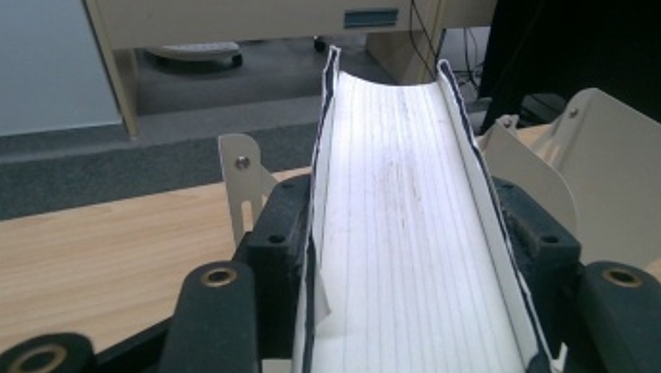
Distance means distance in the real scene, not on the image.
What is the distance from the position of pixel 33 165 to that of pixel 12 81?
269 millimetres

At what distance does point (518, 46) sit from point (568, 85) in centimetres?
24.3

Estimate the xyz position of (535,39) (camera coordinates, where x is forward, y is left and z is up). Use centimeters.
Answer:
(138.2, -70.3, 50.5)

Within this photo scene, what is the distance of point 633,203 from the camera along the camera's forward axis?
0.32 m

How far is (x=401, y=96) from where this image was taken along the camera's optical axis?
15.2 centimetres

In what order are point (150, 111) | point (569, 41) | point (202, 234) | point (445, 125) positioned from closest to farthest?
point (445, 125) → point (202, 234) → point (569, 41) → point (150, 111)

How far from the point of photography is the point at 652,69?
113.4 cm

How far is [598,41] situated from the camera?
127.6 centimetres

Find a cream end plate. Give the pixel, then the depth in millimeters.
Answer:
(633,178), 313 millimeters

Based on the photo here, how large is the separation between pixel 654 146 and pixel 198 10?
4.524ft

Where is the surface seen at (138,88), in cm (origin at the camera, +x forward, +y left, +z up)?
(179.2, 80.9, 41.5)

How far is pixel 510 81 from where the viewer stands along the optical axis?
149.2 centimetres

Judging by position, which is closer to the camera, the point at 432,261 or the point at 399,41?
the point at 432,261

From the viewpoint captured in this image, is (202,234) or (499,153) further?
(202,234)

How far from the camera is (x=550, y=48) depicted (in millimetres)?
1410

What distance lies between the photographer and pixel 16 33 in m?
1.25

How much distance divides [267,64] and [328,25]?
589 mm

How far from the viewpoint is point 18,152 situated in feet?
4.73
